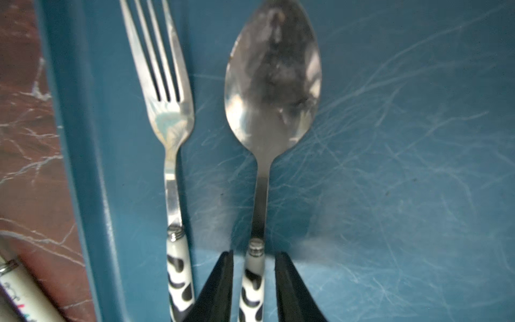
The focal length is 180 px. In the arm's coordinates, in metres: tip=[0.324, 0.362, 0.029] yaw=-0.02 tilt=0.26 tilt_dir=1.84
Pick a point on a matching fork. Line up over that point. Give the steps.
Matching fork: pixel (169, 106)
Spot straight below the gripper: (254, 261)
Offset right in the image ≈ -0.039 m
Offset up in the image ≈ 0.073 m
Image right, in the arm's axes = (cos(yaw), sin(yaw)) = (cos(-0.02), sin(-0.02)) = (1.000, -0.020)
Image up, in the arm's axes = (-sin(yaw), cos(yaw)) = (0.020, 1.000)
Move = offset right × image right + offset up × image up = -0.039 × (1.000, -0.020) + 0.073 × (0.020, 1.000) = (-0.038, 0.074) m
New position = tip + move = (0.324, 0.362) + (-0.038, 0.074) = (0.286, 0.436) m
Distance to move = √((-0.038)² + 0.074²) = 0.083 m
Lined up before the move (within 0.02 m)? 0.083 ≥ 0.02, so no
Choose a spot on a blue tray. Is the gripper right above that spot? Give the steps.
Blue tray: pixel (392, 204)
Spot straight below the gripper: (254, 261)
Offset right in the image ≈ 0.067 m
Offset up in the image ≈ 0.030 m
Image right, in the arm's axes = (cos(yaw), sin(yaw)) = (cos(-0.02), sin(-0.02)) = (1.000, -0.020)
Image up, in the arm's axes = (-sin(yaw), cos(yaw)) = (0.020, 1.000)
Move = offset right × image right + offset up × image up = 0.067 × (1.000, -0.020) + 0.030 × (0.020, 1.000) = (0.068, 0.029) m
New position = tip + move = (0.324, 0.362) + (0.068, 0.029) = (0.392, 0.391) m
Distance to move = √(0.068² + 0.029²) = 0.074 m
Lined up (within 0.02 m)? 0.074 ≥ 0.02, so no
